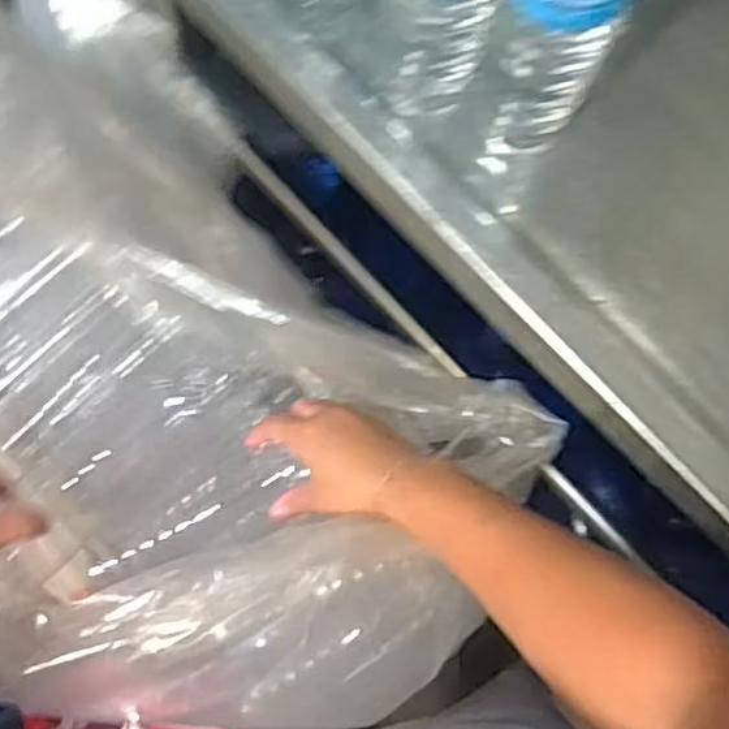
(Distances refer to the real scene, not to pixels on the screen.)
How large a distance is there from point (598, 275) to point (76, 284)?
0.364m

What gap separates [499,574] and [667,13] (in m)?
0.371

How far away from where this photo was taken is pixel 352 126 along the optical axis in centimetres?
55.8

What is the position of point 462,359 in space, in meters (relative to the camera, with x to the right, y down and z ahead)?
(0.090, 0.004, 0.823)

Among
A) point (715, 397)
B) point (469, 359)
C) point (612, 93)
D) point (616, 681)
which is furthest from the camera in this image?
point (469, 359)

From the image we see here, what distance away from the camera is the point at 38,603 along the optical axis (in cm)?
57.9

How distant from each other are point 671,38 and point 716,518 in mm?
301

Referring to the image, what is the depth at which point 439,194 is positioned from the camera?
550 mm

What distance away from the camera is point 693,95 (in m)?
0.582

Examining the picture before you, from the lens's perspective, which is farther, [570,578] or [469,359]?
[469,359]

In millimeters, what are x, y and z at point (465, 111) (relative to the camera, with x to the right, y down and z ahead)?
(58, -151, 556)

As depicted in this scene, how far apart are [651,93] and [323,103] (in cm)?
20.6

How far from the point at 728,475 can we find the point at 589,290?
0.138 m

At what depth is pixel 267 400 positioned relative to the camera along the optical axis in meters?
0.707

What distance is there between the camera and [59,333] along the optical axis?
614 millimetres

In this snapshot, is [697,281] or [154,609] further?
[697,281]

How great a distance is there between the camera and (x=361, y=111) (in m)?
0.559

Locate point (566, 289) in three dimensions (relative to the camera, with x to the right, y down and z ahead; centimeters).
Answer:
(11.8, -3.9, 53.1)

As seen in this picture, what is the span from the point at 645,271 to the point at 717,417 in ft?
0.331

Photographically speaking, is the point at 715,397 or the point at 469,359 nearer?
the point at 715,397

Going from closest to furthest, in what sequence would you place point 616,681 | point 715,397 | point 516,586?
point 616,681, point 516,586, point 715,397

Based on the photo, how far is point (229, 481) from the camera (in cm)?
69.4

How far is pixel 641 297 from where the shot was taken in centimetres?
54.5
